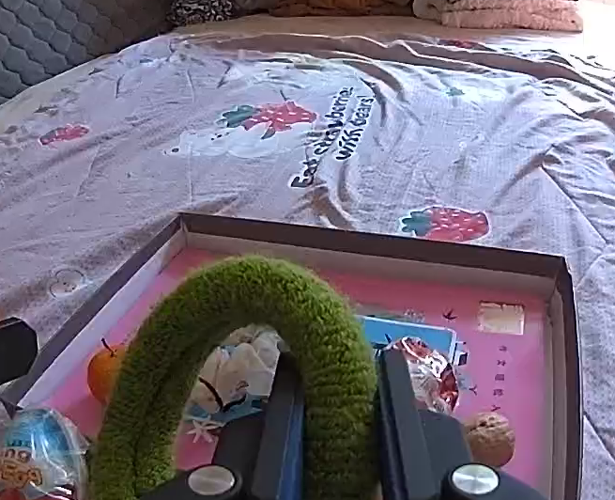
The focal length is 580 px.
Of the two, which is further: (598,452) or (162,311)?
(598,452)

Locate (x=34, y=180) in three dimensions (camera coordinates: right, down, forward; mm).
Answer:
(-304, -73, 587)

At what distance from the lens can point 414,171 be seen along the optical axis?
55.8 cm

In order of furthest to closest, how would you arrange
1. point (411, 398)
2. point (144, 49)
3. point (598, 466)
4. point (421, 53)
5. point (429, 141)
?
point (144, 49) → point (421, 53) → point (429, 141) → point (598, 466) → point (411, 398)

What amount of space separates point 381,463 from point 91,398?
0.919 feet

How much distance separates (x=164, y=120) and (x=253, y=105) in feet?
0.373

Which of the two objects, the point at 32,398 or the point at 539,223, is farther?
the point at 539,223

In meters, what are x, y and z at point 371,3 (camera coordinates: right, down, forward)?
(0.140, -0.558, 1.219)

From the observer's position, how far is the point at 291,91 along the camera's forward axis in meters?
0.753

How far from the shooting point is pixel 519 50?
891 mm

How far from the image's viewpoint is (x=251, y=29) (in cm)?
115.1

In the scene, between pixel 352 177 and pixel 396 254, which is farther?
pixel 352 177

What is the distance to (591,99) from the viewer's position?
67.7 cm

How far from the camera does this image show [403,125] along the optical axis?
0.645 meters

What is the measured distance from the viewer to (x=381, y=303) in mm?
395

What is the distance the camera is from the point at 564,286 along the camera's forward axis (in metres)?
0.360

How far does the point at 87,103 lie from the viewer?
0.772m

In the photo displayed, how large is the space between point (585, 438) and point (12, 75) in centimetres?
102.5

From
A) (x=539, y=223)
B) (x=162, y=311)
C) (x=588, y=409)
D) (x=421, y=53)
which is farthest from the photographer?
(x=421, y=53)

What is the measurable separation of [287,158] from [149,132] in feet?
0.619

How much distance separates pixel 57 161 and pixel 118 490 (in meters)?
0.579

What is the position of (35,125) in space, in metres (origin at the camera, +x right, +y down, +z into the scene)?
(-0.378, -0.166, 0.720)

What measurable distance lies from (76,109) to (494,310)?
0.641m
